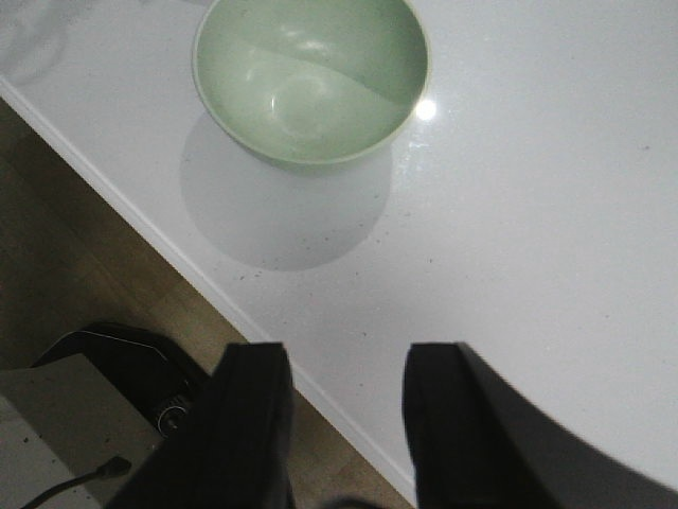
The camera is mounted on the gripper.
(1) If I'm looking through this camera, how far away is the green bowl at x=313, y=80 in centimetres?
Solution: 35 centimetres from the camera.
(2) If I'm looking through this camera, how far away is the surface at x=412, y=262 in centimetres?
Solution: 33 centimetres from the camera.
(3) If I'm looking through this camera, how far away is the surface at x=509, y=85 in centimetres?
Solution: 37 centimetres from the camera.
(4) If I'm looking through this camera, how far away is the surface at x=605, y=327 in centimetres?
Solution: 32 centimetres from the camera.
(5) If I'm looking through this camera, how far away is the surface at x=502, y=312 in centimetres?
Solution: 32 centimetres from the camera.
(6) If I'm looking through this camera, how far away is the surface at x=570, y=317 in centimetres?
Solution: 32 centimetres from the camera.
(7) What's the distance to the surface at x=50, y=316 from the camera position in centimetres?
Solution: Close to 112 centimetres.
